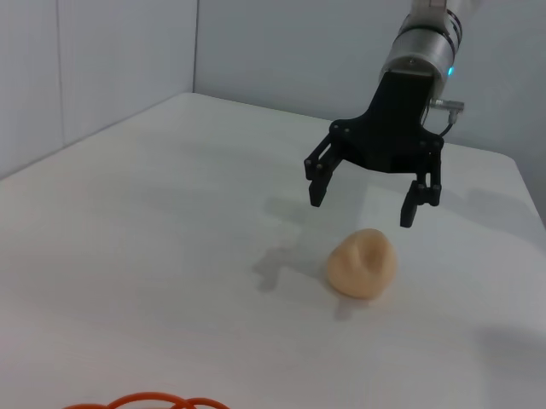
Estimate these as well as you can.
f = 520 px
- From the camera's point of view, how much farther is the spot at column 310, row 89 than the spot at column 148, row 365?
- 57.5 centimetres
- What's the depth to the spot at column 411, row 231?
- 58.2 centimetres
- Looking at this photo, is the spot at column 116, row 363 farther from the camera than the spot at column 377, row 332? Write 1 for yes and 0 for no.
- 0
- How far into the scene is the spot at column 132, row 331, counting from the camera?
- 37.7 centimetres
